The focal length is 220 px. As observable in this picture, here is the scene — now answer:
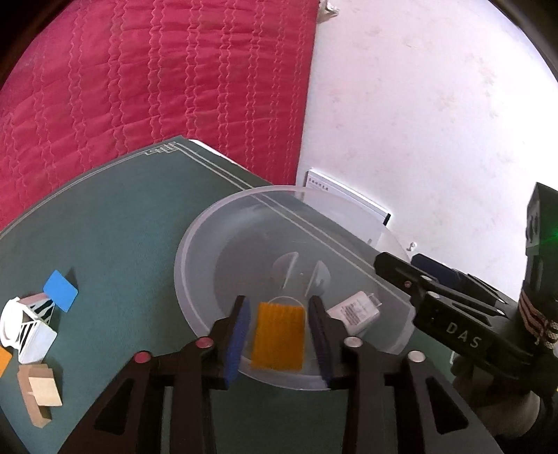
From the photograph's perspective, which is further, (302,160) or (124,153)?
(302,160)

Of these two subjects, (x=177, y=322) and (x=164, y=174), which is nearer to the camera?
(x=177, y=322)

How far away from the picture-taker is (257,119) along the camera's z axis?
24.32 inches

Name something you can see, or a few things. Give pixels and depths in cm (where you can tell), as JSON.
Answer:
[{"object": "blue card", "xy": [61, 290]}, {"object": "green mat", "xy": [114, 217], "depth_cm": 23.7}, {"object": "red quilt", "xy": [139, 69]}, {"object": "clear bowl", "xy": [195, 244]}]

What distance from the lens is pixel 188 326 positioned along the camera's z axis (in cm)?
15.7

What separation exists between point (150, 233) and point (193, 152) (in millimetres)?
252

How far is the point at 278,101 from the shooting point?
62.1 cm

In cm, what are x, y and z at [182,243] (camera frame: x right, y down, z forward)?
(-8.5, -0.1, 17.6)

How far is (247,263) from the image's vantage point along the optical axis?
0.689 feet

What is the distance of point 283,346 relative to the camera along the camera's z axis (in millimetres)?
110

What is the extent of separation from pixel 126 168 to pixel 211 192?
23.1 cm

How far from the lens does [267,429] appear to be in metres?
0.11

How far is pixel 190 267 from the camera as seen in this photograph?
0.543 ft

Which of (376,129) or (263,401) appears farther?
(376,129)

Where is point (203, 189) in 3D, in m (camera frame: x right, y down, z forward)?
(-0.114, -0.083, 0.300)

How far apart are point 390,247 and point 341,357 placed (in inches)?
7.26

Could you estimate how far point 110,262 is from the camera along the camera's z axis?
0.19 metres

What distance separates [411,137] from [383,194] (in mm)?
244
